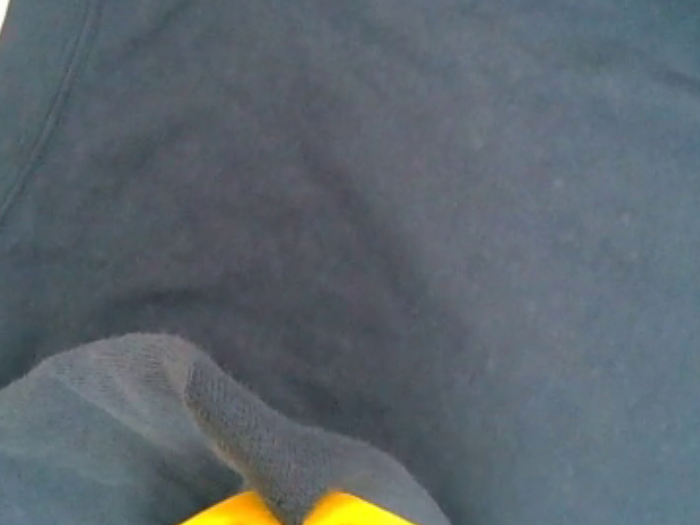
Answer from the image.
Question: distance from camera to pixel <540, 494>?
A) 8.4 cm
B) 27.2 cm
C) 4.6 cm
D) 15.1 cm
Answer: B)

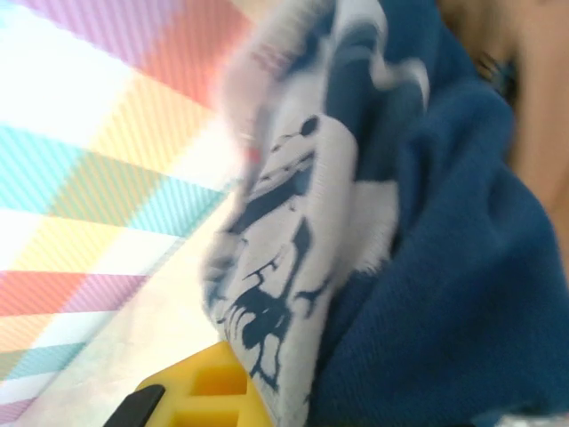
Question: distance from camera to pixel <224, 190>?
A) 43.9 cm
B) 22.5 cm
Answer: A)

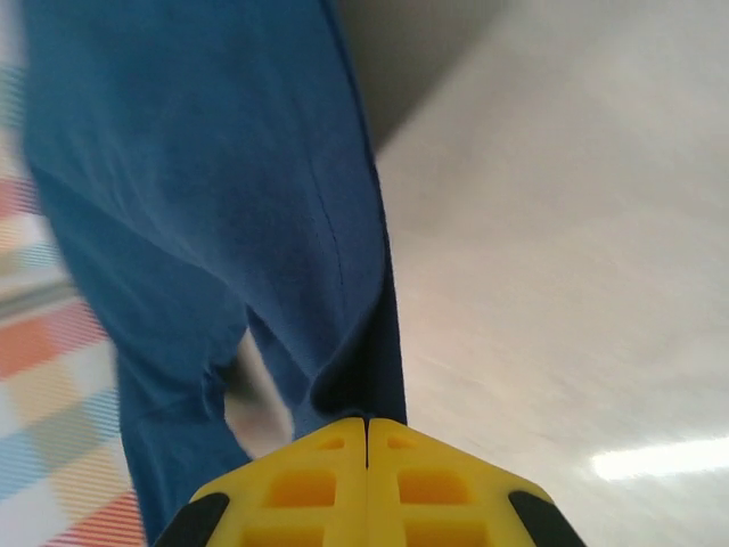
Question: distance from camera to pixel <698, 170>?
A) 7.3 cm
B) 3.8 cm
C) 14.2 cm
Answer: C)

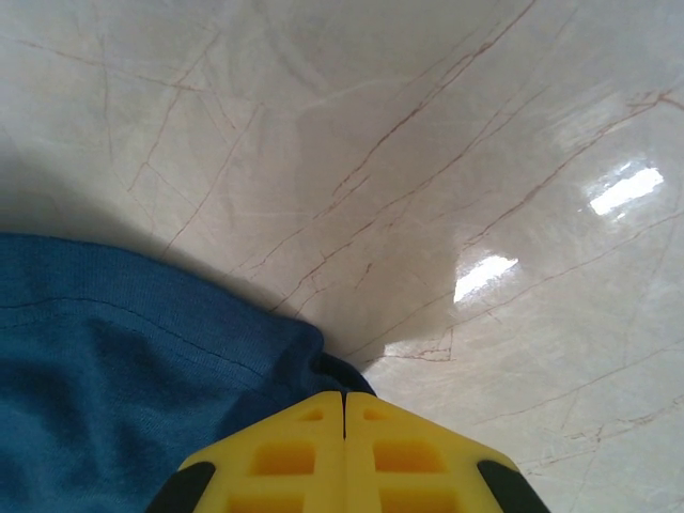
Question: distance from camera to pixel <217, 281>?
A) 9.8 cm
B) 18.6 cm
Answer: A)

